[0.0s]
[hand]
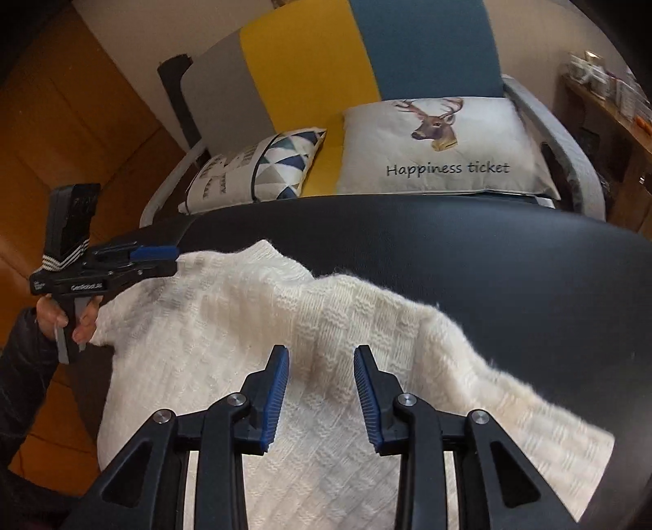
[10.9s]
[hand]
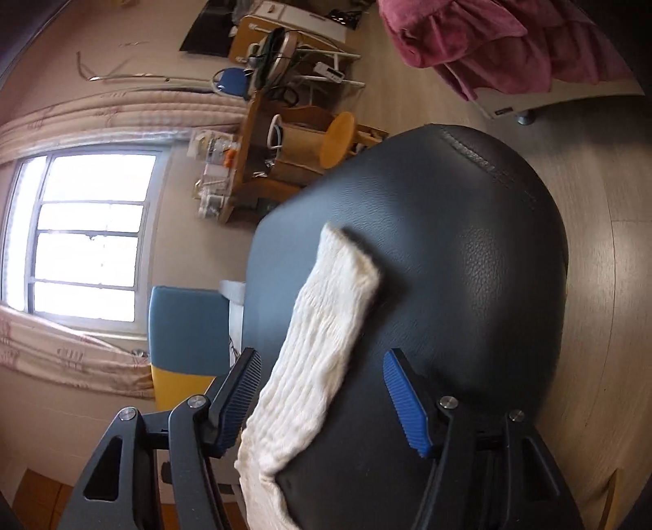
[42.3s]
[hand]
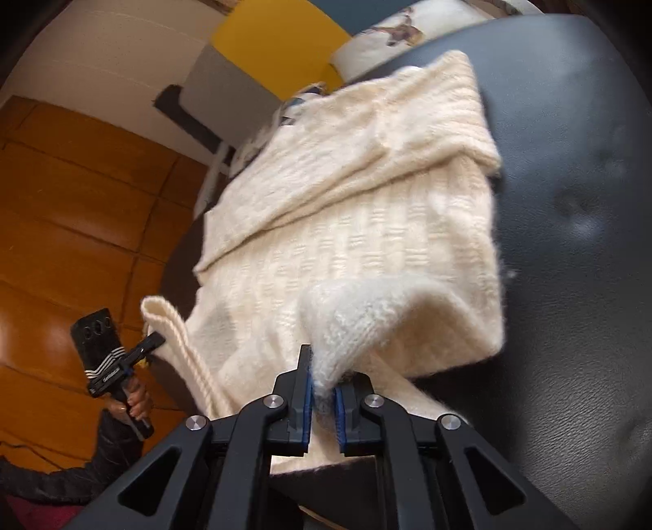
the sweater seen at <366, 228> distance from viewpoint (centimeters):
18.6
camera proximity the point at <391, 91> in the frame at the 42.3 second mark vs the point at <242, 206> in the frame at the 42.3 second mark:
point at <391, 91> in the frame at the 42.3 second mark
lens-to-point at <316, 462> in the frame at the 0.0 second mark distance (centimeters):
15.7
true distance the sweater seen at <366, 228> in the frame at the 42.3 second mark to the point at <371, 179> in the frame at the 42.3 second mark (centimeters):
4.1
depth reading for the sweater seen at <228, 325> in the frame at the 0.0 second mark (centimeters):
24.5
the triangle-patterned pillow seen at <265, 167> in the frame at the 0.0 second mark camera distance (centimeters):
61.7
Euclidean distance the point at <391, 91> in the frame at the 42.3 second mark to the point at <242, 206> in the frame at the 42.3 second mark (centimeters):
25.2
